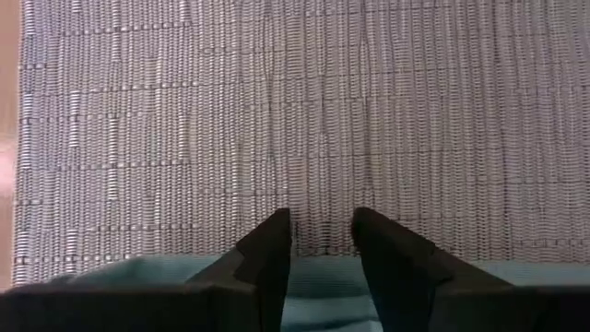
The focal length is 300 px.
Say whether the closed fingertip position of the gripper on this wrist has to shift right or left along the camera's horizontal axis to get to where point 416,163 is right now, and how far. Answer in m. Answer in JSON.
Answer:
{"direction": "right", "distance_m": 0.031}

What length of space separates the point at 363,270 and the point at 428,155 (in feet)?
0.152

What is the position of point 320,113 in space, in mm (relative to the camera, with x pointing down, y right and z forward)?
(-19, 8, 105)

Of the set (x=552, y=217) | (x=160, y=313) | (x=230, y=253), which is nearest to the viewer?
(x=160, y=313)

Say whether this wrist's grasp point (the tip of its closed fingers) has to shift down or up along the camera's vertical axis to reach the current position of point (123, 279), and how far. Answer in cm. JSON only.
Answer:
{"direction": "down", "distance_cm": 2.0}

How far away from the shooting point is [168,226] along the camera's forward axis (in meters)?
0.110

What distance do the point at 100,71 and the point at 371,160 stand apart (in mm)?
107

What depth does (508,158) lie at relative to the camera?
0.101 m

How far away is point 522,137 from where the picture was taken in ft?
0.333

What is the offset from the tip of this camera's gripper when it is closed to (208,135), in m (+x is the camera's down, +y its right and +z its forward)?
(-0.032, -0.043, 0.001)

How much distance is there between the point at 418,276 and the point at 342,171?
0.047 metres

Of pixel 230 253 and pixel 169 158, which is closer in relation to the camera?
pixel 230 253

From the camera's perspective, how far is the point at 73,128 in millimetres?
113

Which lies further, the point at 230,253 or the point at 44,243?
the point at 44,243

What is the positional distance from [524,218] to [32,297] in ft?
0.415

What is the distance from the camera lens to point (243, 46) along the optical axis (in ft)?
0.364

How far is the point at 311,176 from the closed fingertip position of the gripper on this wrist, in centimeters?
1.8

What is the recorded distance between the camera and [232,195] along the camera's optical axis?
0.106 m

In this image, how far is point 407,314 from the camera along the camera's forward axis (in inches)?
2.74

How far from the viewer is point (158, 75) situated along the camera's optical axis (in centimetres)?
11.2

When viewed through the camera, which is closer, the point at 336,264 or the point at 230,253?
the point at 230,253

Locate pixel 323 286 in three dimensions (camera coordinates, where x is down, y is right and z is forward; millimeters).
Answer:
(41, 9, 103)

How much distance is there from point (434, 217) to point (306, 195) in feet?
0.146

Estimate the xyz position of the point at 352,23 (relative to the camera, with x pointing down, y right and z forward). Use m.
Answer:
(-0.054, 0.020, 0.109)

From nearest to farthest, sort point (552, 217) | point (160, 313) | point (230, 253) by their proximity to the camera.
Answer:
point (160, 313) → point (230, 253) → point (552, 217)

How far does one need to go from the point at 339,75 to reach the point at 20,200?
0.129m

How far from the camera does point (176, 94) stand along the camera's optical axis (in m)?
0.111
